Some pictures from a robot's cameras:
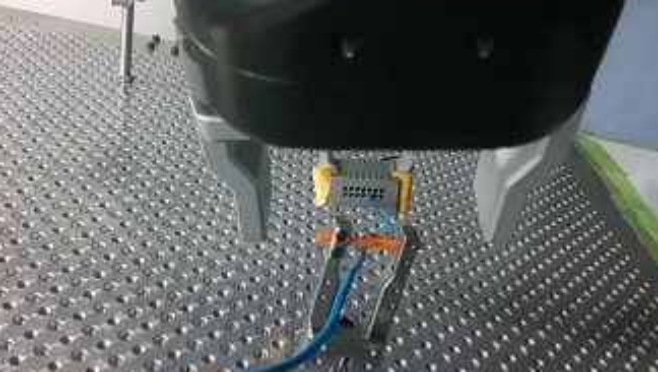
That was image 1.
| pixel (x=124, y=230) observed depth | 0.45m |
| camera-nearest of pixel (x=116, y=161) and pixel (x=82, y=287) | pixel (x=82, y=287) |
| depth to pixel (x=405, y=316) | 0.44m |
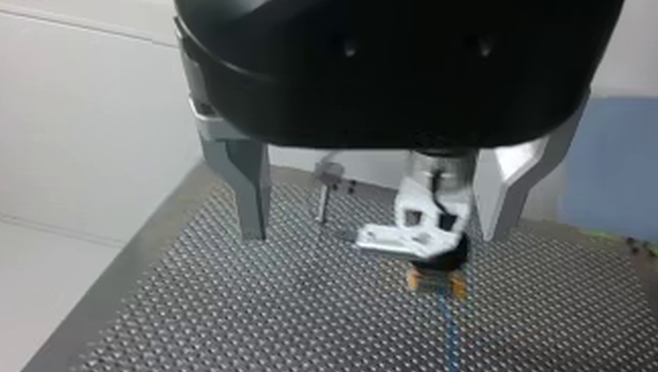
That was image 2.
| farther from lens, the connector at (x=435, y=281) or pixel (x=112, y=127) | pixel (x=112, y=127) |
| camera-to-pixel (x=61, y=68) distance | 1.67m |
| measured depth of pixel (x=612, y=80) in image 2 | 1.57m |
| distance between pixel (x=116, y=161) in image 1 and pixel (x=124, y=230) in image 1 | 0.10m |
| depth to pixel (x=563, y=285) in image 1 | 0.51m |
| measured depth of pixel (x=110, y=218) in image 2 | 1.88m |
